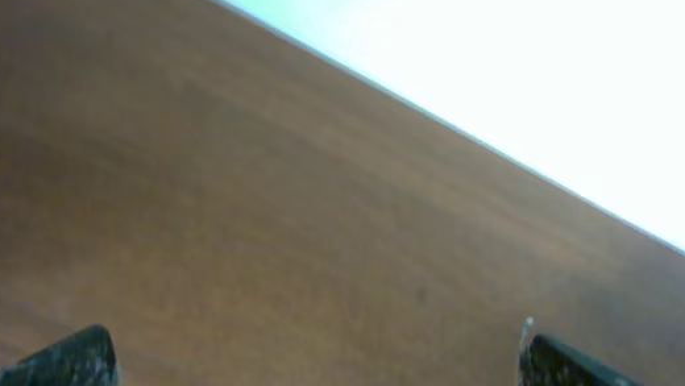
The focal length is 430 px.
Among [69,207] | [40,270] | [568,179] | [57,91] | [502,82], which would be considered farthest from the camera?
[568,179]

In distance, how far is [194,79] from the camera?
39.7 cm

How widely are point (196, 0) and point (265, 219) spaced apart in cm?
29.0

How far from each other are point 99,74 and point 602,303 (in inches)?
21.07

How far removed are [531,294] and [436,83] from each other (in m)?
0.256

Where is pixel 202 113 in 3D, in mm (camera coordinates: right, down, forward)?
(-124, -70, 374)

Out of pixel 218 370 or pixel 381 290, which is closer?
pixel 218 370

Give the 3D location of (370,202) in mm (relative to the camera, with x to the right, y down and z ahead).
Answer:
(26, 9, 399)

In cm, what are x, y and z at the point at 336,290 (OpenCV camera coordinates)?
(-0.5, 7.4, 32.4)

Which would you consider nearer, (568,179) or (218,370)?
(218,370)

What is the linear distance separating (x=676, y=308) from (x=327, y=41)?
20.36 inches

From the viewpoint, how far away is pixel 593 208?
1.862ft

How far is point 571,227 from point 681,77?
190 millimetres

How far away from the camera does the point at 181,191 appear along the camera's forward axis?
319 mm

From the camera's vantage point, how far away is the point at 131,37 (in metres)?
0.395

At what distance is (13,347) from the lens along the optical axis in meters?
0.217

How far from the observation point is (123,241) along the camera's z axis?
0.277 meters

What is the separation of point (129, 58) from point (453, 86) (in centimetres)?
34.6

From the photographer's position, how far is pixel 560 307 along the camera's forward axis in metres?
0.421

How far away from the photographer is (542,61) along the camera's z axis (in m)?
0.466

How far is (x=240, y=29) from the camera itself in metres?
0.475

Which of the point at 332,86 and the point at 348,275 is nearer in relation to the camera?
the point at 348,275

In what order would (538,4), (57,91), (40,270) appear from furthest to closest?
1. (538,4)
2. (57,91)
3. (40,270)
